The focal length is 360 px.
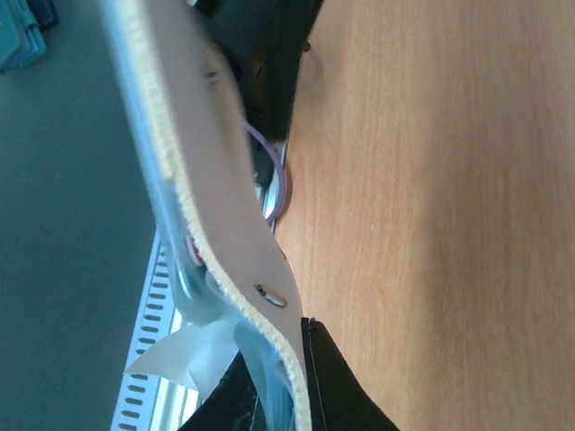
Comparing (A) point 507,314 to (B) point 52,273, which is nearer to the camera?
(A) point 507,314

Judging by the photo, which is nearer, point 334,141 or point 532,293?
point 532,293

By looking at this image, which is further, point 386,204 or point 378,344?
point 386,204

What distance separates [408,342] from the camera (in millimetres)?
309

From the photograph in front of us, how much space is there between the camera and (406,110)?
1.245 feet

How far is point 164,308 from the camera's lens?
36.3 centimetres

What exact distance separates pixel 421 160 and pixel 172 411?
33.6 centimetres

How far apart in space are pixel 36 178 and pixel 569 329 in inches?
23.22

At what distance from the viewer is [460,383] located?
11.46 inches

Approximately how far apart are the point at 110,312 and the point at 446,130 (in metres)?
0.392

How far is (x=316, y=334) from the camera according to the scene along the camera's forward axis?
0.082 meters

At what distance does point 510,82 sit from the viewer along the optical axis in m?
0.364

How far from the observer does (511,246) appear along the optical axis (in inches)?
12.42

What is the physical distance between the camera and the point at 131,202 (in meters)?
0.415

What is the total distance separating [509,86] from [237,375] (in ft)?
1.349

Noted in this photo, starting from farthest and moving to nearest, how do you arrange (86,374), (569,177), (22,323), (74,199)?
(74,199) > (22,323) > (86,374) > (569,177)

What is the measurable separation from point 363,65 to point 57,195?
1.312 ft

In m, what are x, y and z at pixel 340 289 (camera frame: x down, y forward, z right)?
(0.068, 0.336, 0.049)

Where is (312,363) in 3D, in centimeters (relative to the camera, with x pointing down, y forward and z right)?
(2.8, 6.9, 0.5)

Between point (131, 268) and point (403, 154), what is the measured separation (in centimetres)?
30.9

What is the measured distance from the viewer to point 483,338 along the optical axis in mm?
298

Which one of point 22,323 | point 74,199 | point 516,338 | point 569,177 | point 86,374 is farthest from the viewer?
point 74,199

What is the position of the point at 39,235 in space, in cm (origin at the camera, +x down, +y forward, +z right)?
(2.4, 42.9, -29.8)
